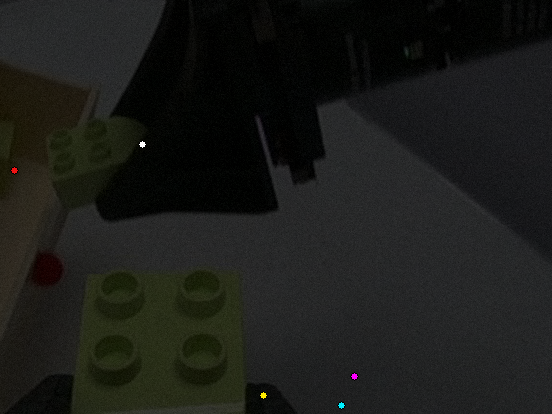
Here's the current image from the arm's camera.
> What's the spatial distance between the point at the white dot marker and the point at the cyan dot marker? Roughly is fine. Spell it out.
thirty centimetres
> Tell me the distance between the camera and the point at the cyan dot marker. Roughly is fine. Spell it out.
fifty-four centimetres
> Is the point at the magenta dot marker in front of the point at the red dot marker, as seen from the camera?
no
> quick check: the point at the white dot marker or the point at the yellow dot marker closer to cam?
the point at the yellow dot marker
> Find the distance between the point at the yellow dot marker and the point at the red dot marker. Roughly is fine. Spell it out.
thirty-nine centimetres
